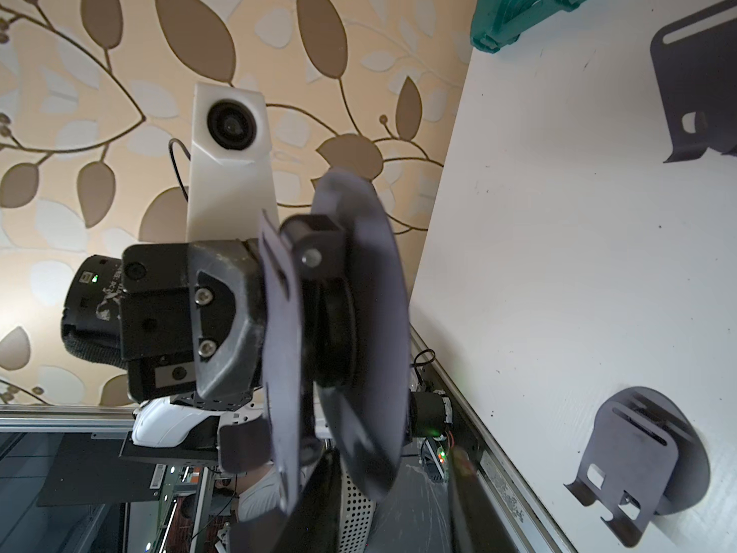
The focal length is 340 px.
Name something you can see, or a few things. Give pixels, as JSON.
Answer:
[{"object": "round base disc", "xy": [361, 306]}]

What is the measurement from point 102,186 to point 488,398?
0.732 m

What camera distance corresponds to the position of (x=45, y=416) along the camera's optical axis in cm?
71.8

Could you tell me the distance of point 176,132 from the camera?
63.6 centimetres

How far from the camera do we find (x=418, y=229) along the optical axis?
772mm

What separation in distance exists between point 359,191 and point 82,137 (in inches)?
29.38

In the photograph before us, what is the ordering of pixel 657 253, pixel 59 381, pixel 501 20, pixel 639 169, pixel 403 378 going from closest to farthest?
pixel 403 378 → pixel 657 253 → pixel 639 169 → pixel 501 20 → pixel 59 381

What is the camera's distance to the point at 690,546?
0.219 m

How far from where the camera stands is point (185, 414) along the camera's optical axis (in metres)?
0.424

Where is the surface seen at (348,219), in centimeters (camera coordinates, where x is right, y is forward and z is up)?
(-0.5, 8.6, 1.3)

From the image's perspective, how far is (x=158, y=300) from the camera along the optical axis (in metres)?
0.175

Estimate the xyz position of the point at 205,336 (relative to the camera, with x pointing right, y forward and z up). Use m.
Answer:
(-0.073, 0.159, -0.025)

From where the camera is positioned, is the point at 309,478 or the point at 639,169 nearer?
the point at 309,478

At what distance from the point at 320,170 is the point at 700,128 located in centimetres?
58.9

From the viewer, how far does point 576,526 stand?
30.3 centimetres

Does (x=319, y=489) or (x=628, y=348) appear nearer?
(x=319, y=489)

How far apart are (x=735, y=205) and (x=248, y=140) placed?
32.5cm

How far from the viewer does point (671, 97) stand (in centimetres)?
21.5
